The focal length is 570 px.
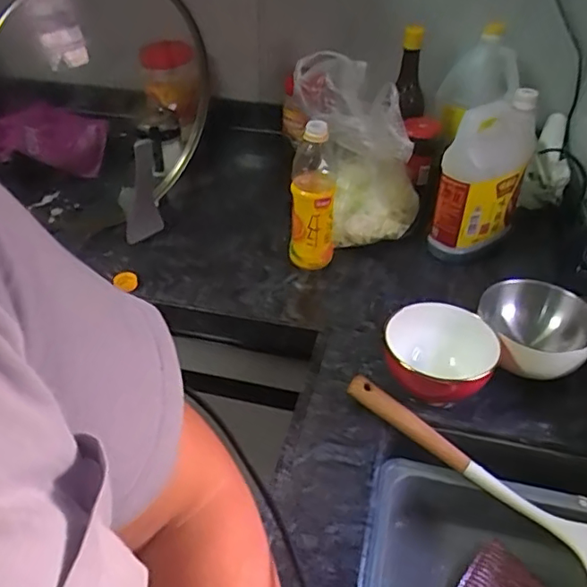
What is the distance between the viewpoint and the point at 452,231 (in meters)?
0.852

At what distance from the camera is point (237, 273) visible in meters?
0.829

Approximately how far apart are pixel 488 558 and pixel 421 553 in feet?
0.223

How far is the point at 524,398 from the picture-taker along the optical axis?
670 mm

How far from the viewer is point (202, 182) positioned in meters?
1.074

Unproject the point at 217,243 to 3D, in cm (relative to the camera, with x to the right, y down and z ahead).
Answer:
(-11.9, -7.9, 90.6)

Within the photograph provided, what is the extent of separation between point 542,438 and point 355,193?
1.555 feet

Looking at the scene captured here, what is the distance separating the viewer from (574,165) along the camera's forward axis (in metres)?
1.022

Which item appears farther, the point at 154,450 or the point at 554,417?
the point at 554,417

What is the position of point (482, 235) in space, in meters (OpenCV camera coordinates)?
(0.280, -0.085, 0.845)

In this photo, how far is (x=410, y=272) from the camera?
2.878 ft

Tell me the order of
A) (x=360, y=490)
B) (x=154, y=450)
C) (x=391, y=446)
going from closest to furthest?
(x=154, y=450), (x=360, y=490), (x=391, y=446)

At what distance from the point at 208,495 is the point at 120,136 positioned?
1.073m

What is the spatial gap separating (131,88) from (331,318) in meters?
0.778

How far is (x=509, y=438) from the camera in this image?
61.9 centimetres

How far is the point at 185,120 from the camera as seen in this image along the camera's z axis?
110.3 cm

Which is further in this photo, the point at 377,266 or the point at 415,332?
the point at 377,266

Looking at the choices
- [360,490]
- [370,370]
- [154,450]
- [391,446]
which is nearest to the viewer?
[154,450]

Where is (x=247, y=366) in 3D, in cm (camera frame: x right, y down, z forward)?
(-6.7, 10.6, 84.0)

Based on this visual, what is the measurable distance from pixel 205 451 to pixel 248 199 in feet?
2.429

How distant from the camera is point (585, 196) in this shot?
91.0 cm

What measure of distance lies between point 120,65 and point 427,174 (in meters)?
0.701
